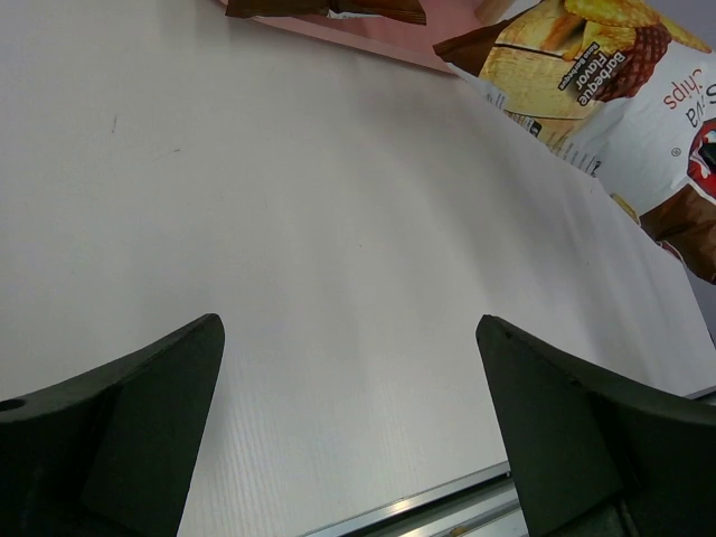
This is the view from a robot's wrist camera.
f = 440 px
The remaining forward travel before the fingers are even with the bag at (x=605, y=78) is twenty-two centimetres.
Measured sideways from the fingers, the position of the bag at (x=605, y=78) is seventeen centimetres to the right.
